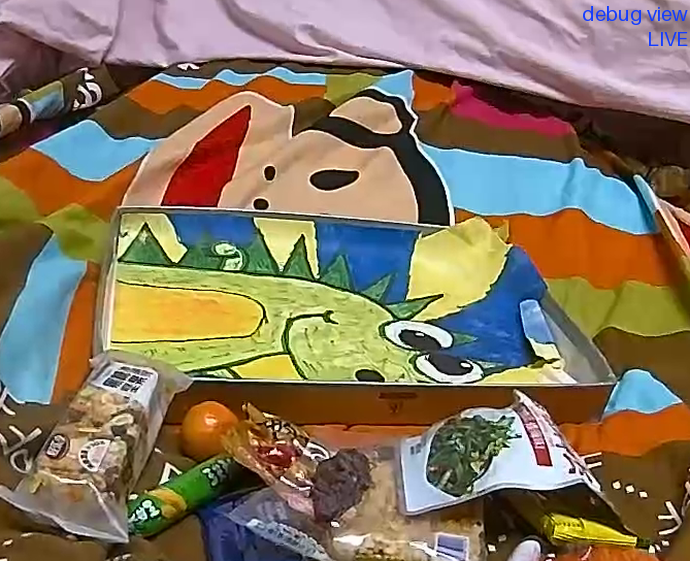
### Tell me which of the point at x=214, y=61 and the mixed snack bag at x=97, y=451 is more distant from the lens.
the point at x=214, y=61

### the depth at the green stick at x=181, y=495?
0.328m

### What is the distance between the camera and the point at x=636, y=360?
0.594m

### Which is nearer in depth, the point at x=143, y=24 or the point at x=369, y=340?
the point at x=369, y=340

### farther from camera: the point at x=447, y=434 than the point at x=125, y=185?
no

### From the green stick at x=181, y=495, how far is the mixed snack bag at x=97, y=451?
0.044m

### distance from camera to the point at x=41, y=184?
0.638m

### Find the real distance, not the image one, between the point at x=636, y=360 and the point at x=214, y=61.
0.619m

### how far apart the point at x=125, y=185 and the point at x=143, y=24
0.438m

